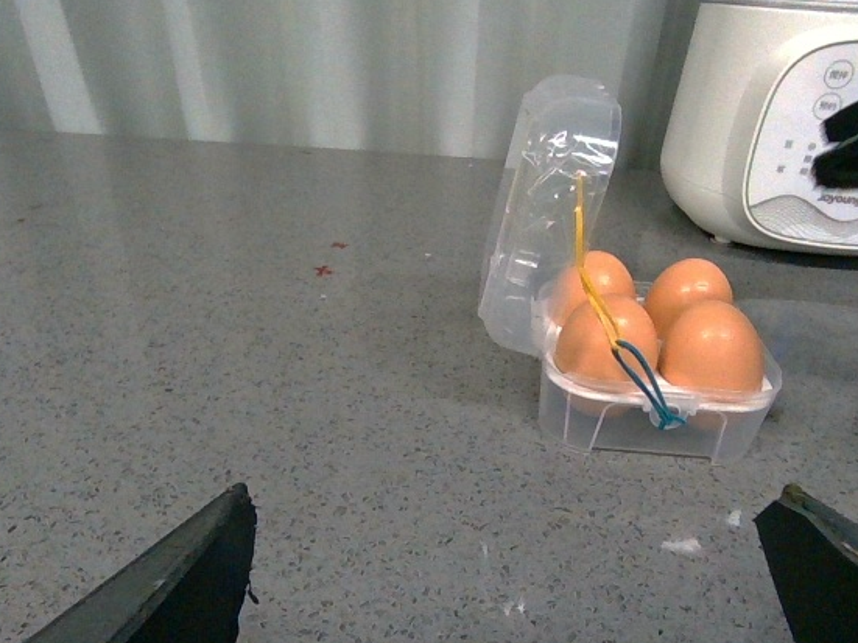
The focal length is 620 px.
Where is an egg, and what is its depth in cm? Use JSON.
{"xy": [710, 351], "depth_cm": 24.8}
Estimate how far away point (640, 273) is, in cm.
44.4
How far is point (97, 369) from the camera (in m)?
0.302
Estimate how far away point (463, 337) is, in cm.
35.0
